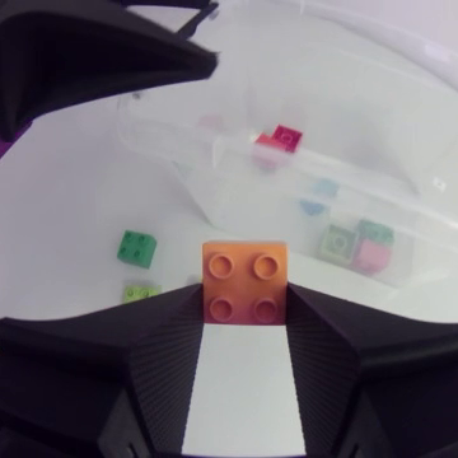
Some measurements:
How much jaw opening does the orange brick require (cm)?
3
